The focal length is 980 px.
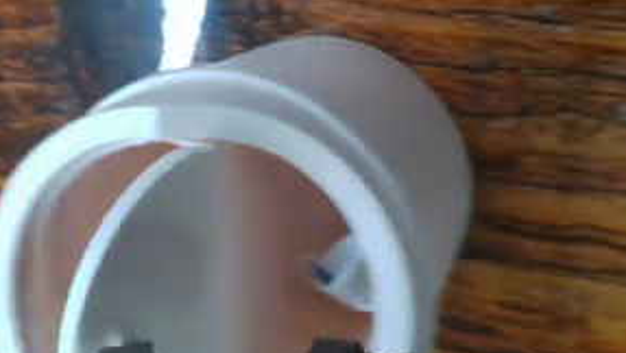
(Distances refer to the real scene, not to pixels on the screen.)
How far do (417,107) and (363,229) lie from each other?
4.61 inches

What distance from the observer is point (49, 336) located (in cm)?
31.6

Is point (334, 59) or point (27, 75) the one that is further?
point (27, 75)

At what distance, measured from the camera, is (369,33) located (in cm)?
42.2

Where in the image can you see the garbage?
[341,273]

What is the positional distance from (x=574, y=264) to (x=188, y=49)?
192 millimetres

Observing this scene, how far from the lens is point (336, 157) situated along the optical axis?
0.915ft

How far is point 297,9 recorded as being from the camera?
428 mm

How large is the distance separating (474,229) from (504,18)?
0.092 meters

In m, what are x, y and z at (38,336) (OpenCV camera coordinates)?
(-0.087, 0.051, 0.313)

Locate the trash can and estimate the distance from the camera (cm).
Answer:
(404,173), 32.1 cm

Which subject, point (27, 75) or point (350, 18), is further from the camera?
point (27, 75)

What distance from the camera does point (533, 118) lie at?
0.412 meters

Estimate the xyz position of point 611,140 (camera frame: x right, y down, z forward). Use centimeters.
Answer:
(12.0, -1.5, 40.5)

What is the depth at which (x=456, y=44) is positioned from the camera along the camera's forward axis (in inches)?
16.25

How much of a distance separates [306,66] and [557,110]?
0.374 ft

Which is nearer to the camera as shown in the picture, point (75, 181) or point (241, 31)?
point (75, 181)

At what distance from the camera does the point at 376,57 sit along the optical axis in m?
0.407

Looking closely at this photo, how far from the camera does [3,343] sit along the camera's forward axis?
30.8cm
